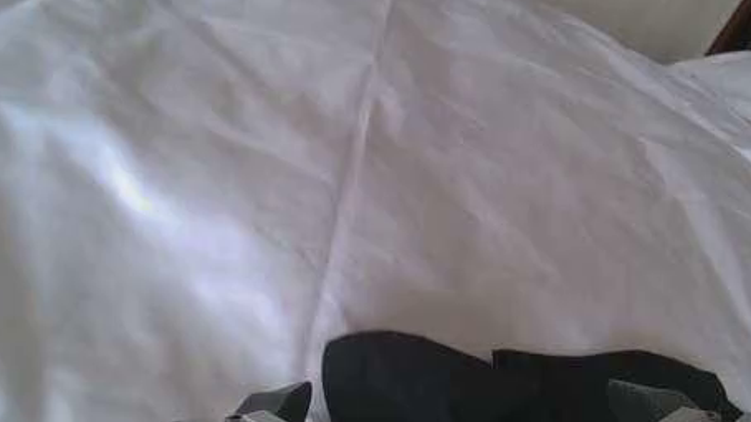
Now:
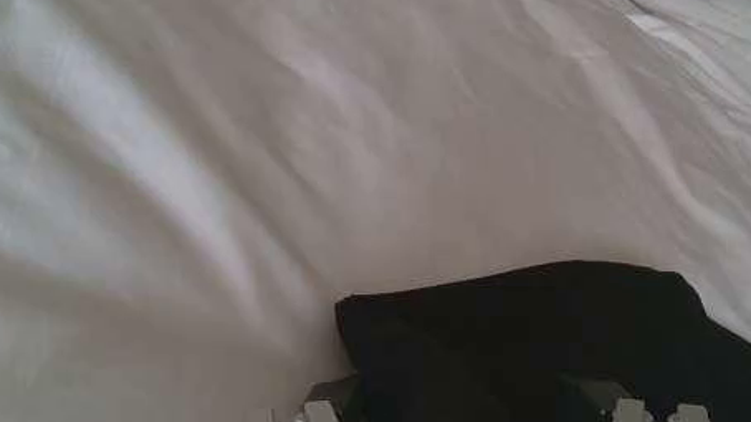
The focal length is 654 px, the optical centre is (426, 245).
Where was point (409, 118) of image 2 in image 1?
[542, 253]
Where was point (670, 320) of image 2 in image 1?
[702, 402]
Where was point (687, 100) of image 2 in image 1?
out of view
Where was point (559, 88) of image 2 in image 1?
[659, 227]
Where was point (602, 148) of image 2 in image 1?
[684, 277]
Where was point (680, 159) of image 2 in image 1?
out of view
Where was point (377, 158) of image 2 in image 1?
[521, 280]
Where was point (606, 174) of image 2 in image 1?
[681, 298]
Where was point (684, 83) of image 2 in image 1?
out of view
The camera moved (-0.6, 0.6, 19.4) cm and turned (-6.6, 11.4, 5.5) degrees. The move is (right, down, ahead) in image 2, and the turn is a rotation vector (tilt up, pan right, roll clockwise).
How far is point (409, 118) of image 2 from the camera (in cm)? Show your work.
Same point in image 1: (542, 253)
Lens distortion: small
Corrected for the turn = (542, 253) rotated by (6.6, -11.4, -5.5) degrees = (408, 173)
Disparity in y = 173 - 118 = 55 px
Pixels from centre = 173 - 245 = -72 px
Depth = (focal length · move down - pixels from centre · move ahead) / disparity = (654 · 0.6 - (-72) · 19.4) / 55 = (392.4 - (-1396.8)) / 55 = 1789.2 / 55 = 32.5 cm
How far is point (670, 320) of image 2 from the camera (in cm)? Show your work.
Same point in image 1: (702, 402)
Lens distortion: small
Corrected for the turn = (702, 402) rotated by (6.6, -11.4, -5.5) degrees = (564, 298)
Disparity in x = 564 - 670 = -106 px
Pixels from centre = 564 - 426 = 138 px
Depth = (focal length · move right - pixels from centre · move ahead) / disparity = (654 · (-0.6) - 138 · 19.4) / (-106) = (-392.4 - 2677.2) / (-106) = -3069.6 / (-106) = 29.0 cm
